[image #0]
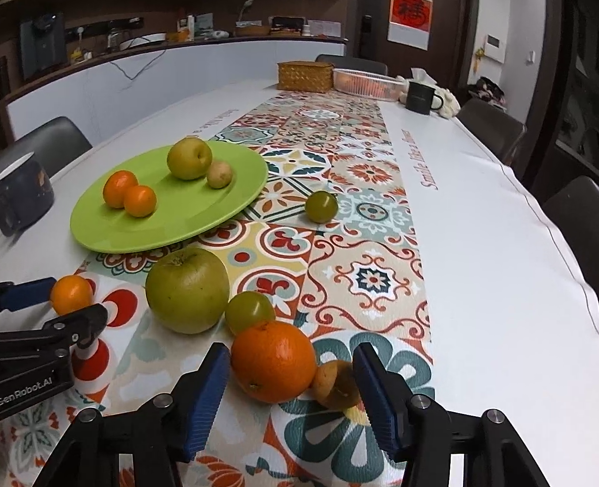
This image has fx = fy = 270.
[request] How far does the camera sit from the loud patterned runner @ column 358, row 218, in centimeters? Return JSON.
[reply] {"estimate_cm": 25.2}
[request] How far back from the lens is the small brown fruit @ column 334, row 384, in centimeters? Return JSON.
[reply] {"estimate_cm": 11.3}
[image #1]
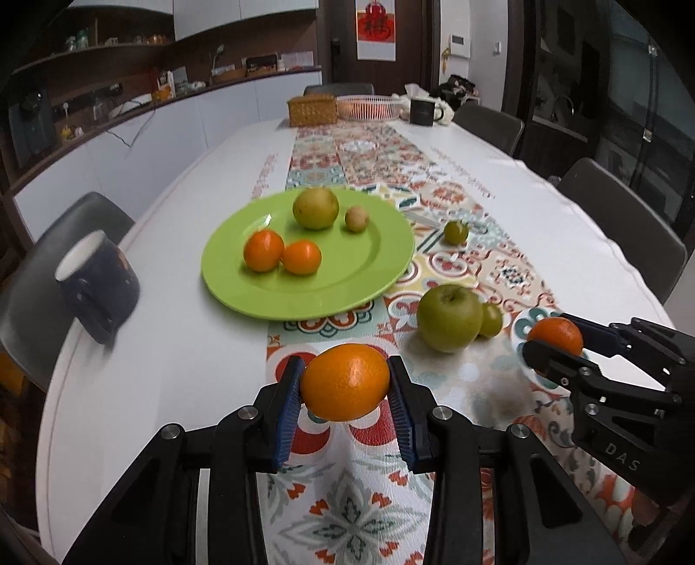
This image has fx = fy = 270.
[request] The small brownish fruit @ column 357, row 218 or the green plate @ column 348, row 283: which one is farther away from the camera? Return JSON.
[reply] {"estimate": "small brownish fruit"}
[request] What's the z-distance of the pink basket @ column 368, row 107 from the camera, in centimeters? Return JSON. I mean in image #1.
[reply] {"estimate_cm": 74.2}
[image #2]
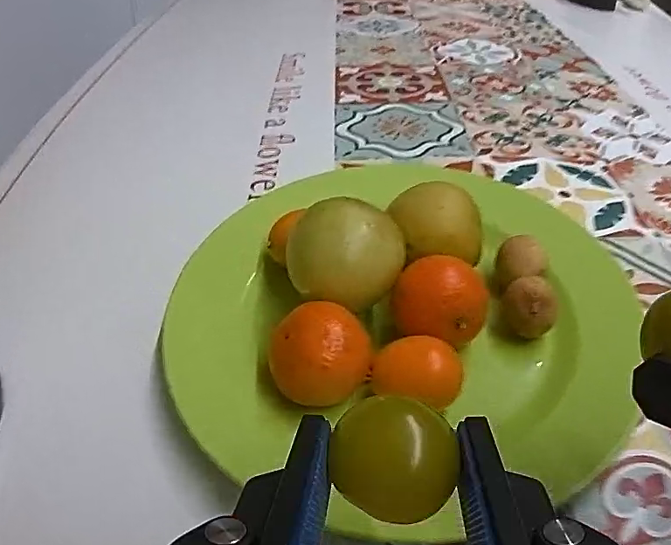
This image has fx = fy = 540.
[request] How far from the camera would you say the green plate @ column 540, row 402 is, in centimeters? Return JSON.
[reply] {"estimate_cm": 20.6}
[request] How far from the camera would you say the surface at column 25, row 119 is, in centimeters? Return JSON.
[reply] {"estimate_cm": 110.6}
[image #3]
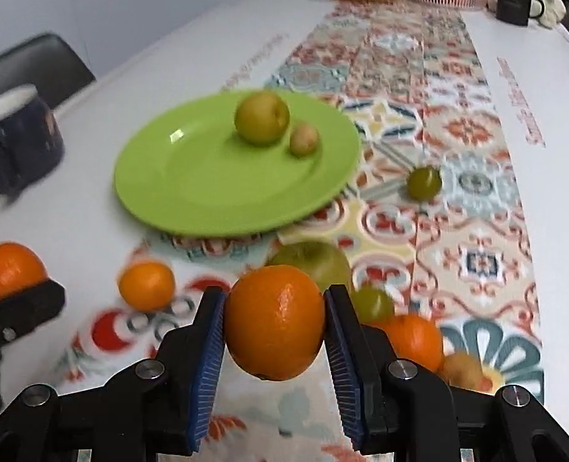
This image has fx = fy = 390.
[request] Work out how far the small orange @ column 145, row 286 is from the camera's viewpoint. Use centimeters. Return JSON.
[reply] {"estimate_cm": 22.4}
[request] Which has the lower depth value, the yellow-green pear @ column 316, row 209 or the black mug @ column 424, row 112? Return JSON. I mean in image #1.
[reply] {"estimate": "yellow-green pear"}
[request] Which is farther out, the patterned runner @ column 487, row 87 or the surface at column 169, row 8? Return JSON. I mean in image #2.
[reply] {"estimate": "surface at column 169, row 8"}
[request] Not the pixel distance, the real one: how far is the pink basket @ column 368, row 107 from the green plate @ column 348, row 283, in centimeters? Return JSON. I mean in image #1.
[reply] {"estimate_cm": 81.8}
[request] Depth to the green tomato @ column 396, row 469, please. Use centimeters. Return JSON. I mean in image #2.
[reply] {"estimate_cm": 10.1}
